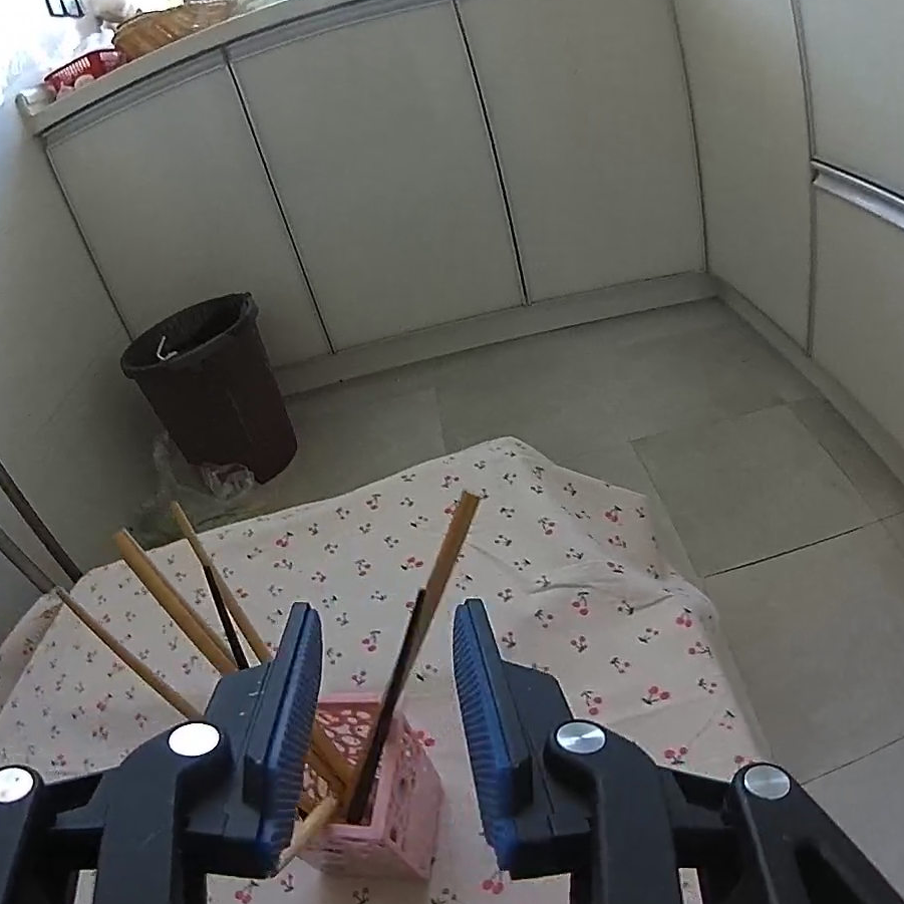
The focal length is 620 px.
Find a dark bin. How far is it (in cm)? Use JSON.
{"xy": [201, 367], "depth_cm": 93.7}
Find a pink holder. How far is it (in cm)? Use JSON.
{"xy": [396, 843], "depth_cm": 25.8}
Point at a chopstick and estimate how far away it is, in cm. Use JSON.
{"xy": [257, 643], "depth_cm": 29.6}
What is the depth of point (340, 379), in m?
1.289
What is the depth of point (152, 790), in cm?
6.6
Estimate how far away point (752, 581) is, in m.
0.663
